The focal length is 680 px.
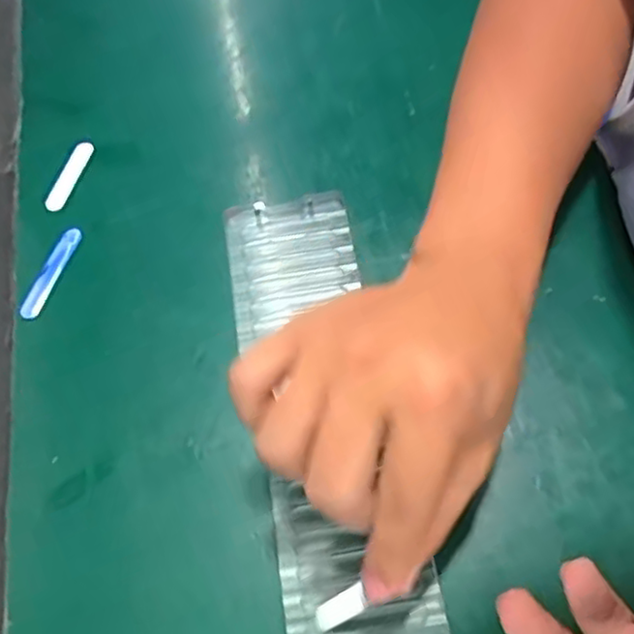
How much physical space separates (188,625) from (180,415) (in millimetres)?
98

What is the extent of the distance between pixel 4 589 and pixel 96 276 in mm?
167

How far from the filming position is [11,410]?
0.345 meters

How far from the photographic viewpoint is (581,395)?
33.3cm

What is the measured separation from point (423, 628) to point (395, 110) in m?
0.303

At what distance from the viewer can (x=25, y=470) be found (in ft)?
1.085

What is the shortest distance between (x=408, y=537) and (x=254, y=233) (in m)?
0.205

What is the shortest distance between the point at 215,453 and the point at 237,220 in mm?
135

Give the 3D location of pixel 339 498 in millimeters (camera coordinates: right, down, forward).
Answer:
(8, 62, 231)

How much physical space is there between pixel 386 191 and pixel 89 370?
0.636ft

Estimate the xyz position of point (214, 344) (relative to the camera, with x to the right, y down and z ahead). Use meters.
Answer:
(-0.054, 0.014, 0.359)

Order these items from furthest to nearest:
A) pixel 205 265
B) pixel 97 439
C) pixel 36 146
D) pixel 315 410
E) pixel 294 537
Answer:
pixel 36 146 → pixel 205 265 → pixel 97 439 → pixel 294 537 → pixel 315 410

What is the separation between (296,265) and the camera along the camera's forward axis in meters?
0.371

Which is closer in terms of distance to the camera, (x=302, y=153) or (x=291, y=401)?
(x=291, y=401)

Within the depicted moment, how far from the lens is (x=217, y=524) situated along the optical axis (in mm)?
322

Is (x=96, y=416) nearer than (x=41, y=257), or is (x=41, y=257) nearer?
(x=96, y=416)

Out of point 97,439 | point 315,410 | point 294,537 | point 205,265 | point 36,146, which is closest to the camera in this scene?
point 315,410

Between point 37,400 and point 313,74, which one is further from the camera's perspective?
point 313,74

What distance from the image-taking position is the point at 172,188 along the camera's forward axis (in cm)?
42.1

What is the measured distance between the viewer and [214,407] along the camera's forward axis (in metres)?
0.344

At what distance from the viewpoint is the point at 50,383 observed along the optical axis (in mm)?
349

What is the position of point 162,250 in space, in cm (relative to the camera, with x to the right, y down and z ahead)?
(-8.9, -3.8, 39.4)

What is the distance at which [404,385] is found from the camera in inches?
8.99
